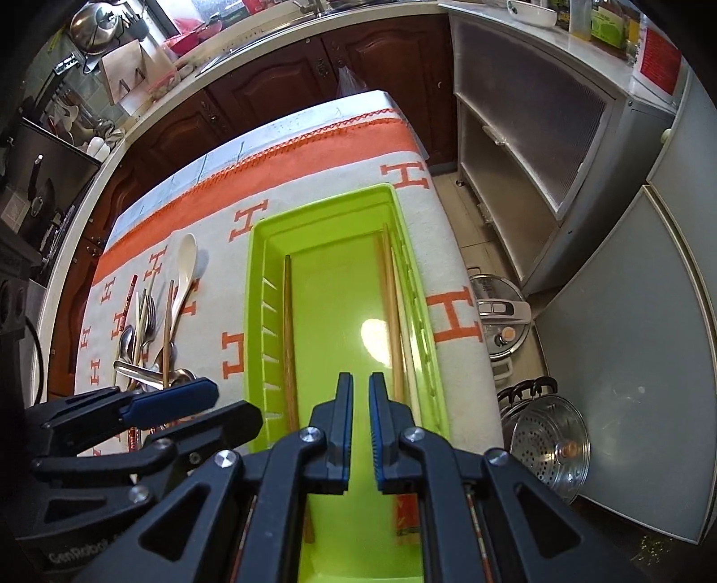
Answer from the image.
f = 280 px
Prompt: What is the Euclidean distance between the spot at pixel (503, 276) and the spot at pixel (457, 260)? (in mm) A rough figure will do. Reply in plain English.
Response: Best guess: 744 mm.

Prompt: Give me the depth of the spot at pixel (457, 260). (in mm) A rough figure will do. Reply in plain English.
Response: Estimated at 207 mm.

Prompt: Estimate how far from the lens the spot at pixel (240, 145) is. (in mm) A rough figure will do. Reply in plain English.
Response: Somewhere near 368 mm.

